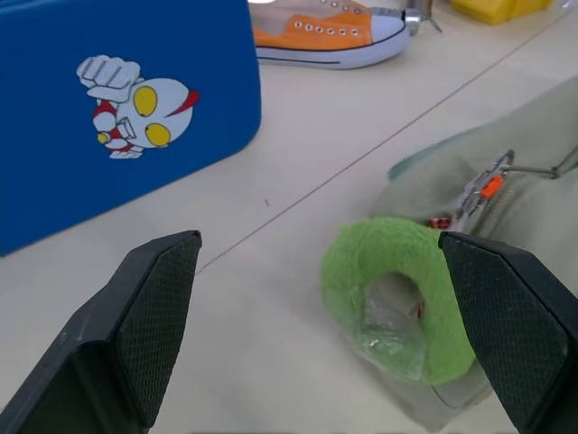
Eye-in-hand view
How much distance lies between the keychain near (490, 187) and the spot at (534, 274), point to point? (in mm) 68 mm
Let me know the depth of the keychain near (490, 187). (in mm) 129 mm
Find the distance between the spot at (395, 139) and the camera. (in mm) 398 mm
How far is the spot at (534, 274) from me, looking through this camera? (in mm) 70 mm
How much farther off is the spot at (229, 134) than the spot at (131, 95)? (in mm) 84 mm
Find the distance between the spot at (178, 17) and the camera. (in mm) 274 mm
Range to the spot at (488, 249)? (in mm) 81 mm
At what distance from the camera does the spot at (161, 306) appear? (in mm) 73 mm
